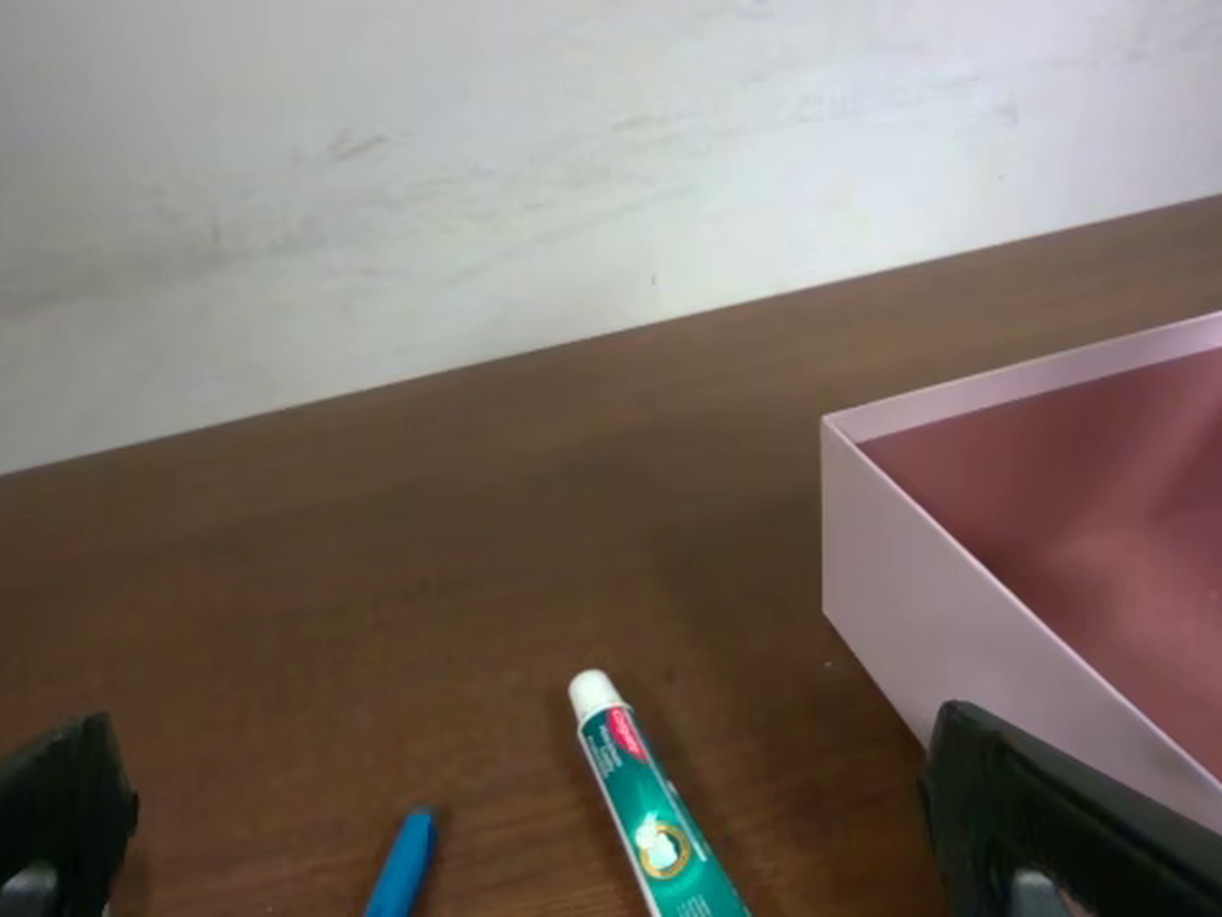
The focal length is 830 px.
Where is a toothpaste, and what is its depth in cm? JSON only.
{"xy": [678, 874], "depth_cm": 23.5}
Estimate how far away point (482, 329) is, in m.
0.602
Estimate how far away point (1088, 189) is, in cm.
61.0
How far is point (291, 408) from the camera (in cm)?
60.9
